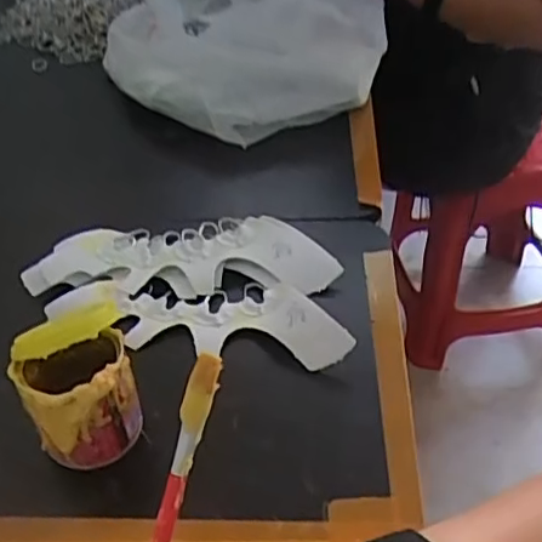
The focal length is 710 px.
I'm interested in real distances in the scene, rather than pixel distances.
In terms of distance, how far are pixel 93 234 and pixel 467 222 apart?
0.85 m

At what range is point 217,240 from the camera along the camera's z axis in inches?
22.97

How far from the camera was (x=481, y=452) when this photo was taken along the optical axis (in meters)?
1.26

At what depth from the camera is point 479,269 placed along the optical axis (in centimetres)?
173.3

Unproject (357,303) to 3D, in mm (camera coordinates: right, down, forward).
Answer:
(66, 25, 542)

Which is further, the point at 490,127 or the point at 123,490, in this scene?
the point at 490,127

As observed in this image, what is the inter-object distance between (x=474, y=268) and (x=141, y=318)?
4.381 ft

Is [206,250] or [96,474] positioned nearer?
[96,474]

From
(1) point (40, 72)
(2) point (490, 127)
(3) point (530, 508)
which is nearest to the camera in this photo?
(3) point (530, 508)

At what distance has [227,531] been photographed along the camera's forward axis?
1.325ft

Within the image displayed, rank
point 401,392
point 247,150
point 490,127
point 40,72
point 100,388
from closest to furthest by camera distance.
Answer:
1. point 100,388
2. point 401,392
3. point 247,150
4. point 40,72
5. point 490,127

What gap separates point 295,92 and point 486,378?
1.00 meters

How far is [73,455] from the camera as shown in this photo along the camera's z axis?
0.43m

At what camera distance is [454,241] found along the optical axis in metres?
1.32

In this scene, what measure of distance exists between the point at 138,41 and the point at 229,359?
1.388 ft

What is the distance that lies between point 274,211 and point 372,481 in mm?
385

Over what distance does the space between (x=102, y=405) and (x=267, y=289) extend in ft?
0.59

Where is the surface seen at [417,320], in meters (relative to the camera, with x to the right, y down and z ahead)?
(0.287, 0.098, 1.385)

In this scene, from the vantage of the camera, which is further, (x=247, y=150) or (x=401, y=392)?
(x=247, y=150)

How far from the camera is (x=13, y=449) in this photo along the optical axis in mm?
449

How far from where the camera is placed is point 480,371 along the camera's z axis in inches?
59.25

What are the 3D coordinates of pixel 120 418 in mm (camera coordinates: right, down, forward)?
(-92, 91, 428)

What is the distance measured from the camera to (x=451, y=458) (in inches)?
49.59
